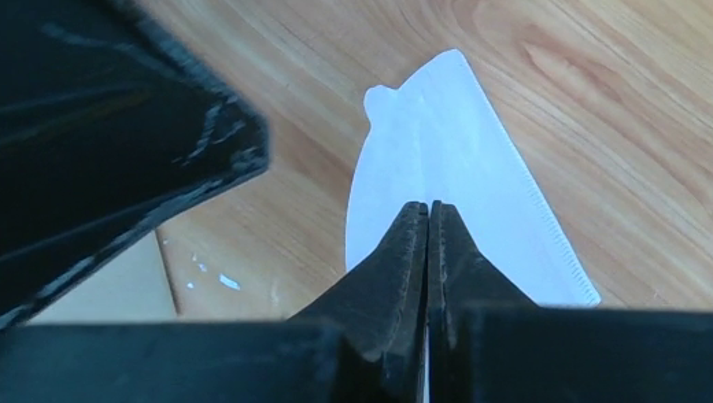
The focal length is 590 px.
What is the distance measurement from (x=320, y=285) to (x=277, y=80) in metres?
0.08

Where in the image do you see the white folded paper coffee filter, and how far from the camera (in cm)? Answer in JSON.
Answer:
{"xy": [455, 144], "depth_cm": 22.8}

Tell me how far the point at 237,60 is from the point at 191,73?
0.432ft

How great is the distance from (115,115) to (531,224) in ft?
0.56

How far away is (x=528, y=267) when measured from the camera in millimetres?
225

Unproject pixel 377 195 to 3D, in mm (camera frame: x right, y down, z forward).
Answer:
(9, -3, 228)

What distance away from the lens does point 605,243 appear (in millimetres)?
230

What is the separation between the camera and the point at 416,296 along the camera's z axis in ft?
0.29

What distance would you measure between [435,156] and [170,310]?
11.1cm

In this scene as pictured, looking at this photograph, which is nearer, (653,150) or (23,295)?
(23,295)

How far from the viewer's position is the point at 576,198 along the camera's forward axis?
231 mm

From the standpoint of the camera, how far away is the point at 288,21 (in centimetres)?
23.1

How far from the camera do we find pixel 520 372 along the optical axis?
32 millimetres

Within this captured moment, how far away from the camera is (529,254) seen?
225 millimetres

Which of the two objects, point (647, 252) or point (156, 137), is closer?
point (156, 137)

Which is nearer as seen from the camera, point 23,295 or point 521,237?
point 23,295

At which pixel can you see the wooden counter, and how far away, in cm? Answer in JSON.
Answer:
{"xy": [704, 165], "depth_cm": 23.3}

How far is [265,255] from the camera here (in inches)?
8.91

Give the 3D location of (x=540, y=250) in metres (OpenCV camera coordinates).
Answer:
(0.072, 0.019, 0.226)
